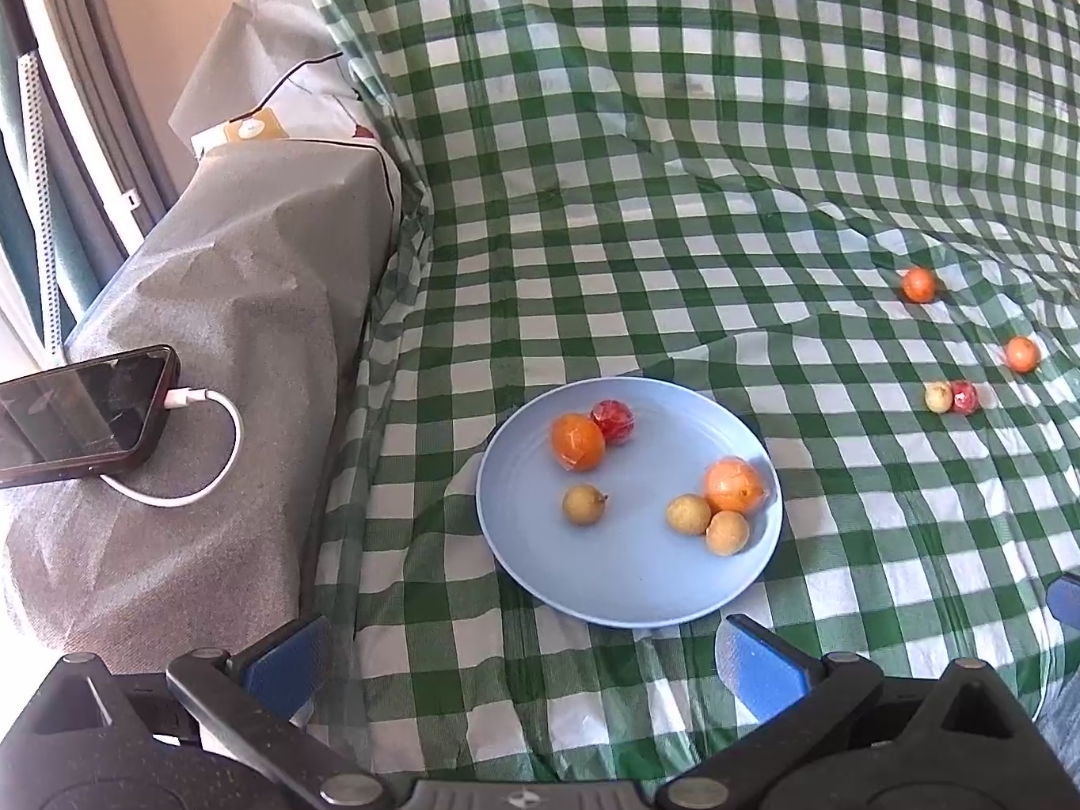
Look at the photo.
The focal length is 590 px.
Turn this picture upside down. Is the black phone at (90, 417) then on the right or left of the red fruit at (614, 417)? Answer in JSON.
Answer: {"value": "right"}
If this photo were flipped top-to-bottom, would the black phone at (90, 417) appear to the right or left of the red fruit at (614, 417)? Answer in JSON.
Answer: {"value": "left"}
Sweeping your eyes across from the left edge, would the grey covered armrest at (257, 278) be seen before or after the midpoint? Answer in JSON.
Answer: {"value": "before"}
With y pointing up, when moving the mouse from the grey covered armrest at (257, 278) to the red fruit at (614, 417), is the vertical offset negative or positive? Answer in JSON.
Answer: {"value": "negative"}
